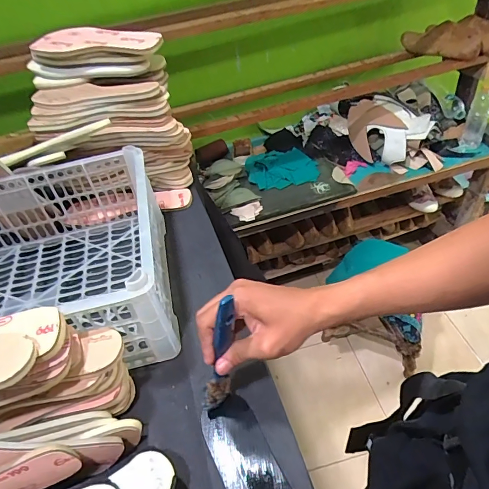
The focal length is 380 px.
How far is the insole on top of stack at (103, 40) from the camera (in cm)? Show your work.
Opposite edges: (35, 40), (162, 40)
Physical span ~ 23.1 cm
Apparent span = 162 - 35 = 127 px
Distance from the camera = focal length * physical span / apparent span = 380 * 23.1 / 127 = 69.1 cm
